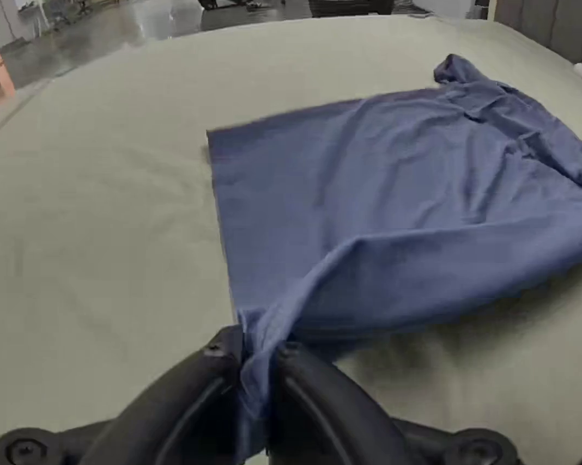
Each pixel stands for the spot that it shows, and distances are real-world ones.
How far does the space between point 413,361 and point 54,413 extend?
0.310 m

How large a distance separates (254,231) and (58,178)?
341 millimetres

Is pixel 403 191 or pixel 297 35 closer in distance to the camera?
pixel 403 191

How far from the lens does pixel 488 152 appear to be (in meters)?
0.376

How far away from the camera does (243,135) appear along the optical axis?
411mm

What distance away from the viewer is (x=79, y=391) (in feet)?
0.683

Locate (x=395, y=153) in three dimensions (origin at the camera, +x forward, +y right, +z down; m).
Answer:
(0.380, 0.138, -0.098)

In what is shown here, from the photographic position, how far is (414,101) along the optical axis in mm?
465

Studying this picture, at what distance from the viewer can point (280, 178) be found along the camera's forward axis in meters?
0.358

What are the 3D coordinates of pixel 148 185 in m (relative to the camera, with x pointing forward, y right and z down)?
(0.366, -0.183, -0.058)

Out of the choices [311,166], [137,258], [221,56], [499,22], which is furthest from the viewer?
[499,22]

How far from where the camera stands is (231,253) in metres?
0.299

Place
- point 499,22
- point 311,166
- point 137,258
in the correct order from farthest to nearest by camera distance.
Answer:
point 499,22, point 311,166, point 137,258

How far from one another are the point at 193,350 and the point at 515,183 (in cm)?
41.7

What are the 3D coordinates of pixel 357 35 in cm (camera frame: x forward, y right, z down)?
(73.1, 20.0, -53.5)

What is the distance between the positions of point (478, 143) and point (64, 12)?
7.008 metres

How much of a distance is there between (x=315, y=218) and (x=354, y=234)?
4.4cm

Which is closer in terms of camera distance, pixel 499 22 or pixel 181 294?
pixel 181 294

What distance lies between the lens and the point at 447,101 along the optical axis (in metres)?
0.463

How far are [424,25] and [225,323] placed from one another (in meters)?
1.094

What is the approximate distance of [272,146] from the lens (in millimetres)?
397

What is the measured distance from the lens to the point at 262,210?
0.330m

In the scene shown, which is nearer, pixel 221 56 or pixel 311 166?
pixel 311 166
